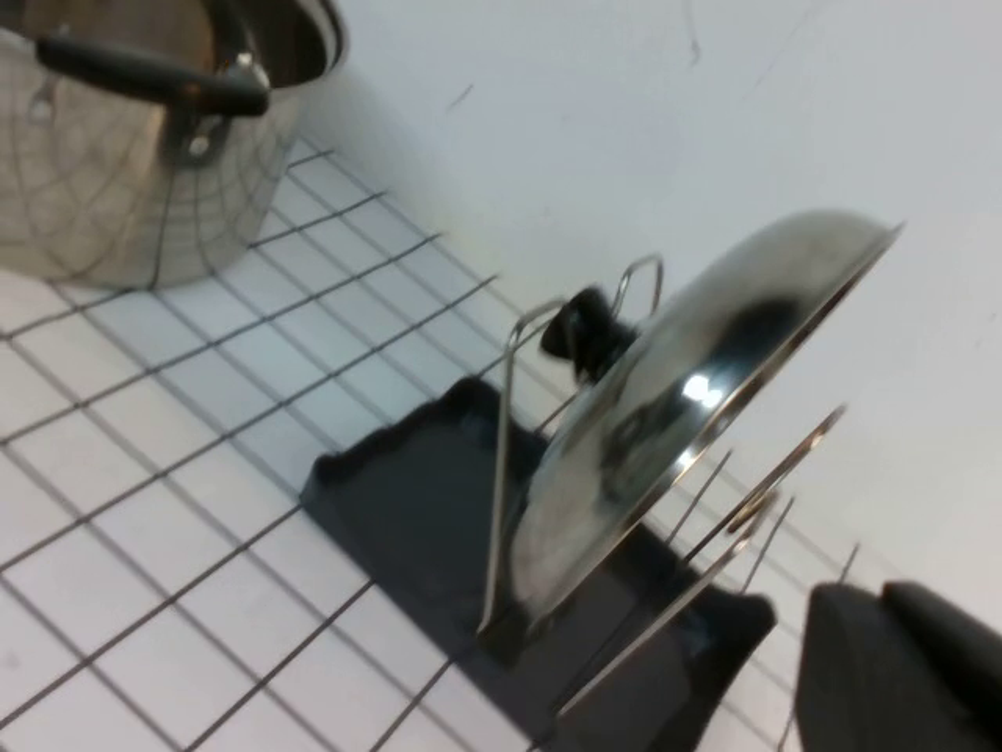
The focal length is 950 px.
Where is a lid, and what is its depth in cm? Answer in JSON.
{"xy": [637, 426], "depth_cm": 27.6}
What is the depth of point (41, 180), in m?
0.41
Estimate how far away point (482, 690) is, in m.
0.40
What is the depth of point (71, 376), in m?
0.44
